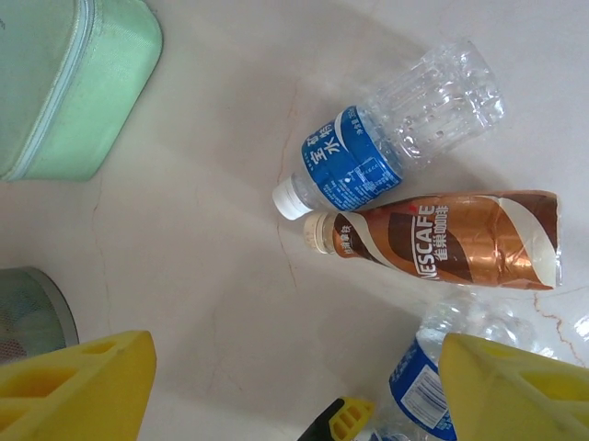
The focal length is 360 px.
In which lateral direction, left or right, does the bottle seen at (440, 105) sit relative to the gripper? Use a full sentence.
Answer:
In the photo, the bottle seen at (440, 105) is found to the right of the gripper.
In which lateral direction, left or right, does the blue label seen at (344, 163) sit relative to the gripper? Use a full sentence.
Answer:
In the photo, the blue label seen at (344, 163) is found to the right of the gripper.
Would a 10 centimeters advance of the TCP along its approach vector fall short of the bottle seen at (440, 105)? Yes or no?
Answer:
yes
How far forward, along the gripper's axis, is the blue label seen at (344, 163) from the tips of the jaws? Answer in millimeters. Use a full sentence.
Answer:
Counting only the direction the gripper points, the blue label seen at (344, 163) is ahead of the jaw tips by 155 millimeters.
